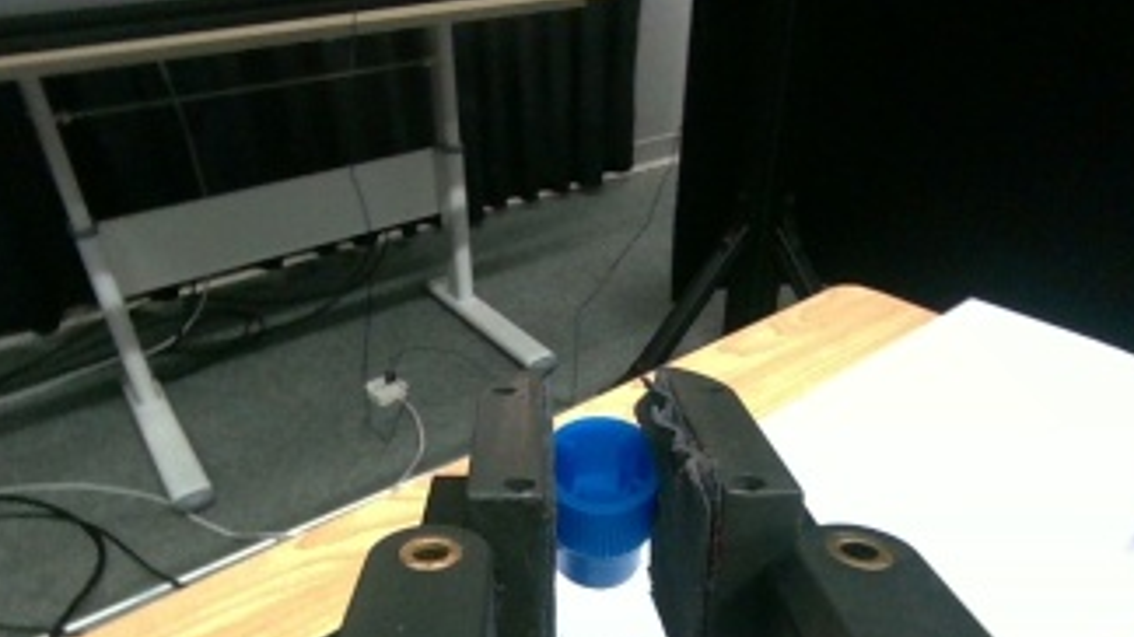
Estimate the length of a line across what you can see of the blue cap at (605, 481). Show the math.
Physical span ≈ 2.2 cm
Endpoints: (605, 418), (605, 586)
Span in the image = 586 − 418 = 168 px
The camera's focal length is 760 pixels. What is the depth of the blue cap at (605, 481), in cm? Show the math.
Depth = focal length × physical span / span in the image = 760 × 2.2 / 168 = 10.0 cm
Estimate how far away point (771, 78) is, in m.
1.295
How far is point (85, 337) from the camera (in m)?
1.823
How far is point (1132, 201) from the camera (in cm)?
88.0
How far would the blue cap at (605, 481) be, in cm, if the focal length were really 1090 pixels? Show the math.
Depth = focal length × physical span / span in the image = 1090 × 2.2 / 168 = 14.3 cm
